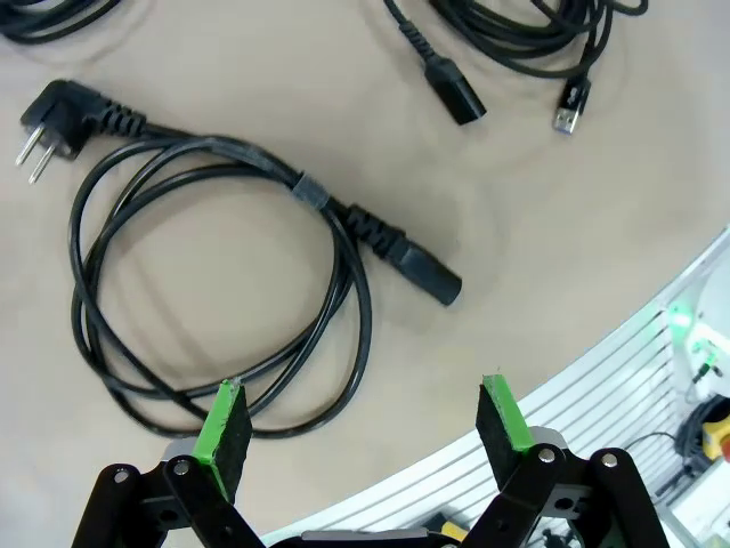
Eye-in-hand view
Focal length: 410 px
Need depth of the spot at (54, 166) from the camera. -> Approximately 0.163 m.
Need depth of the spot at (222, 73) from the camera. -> Approximately 0.168 m.
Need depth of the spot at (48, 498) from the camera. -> Approximately 0.212 m.
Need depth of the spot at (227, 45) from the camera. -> Approximately 0.164 m.
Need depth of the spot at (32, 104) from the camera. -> Approximately 0.132 m.
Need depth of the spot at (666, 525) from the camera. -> Approximately 0.480 m.
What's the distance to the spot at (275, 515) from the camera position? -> Approximately 0.238 m.
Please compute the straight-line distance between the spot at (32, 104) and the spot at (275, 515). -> Approximately 0.274 m.
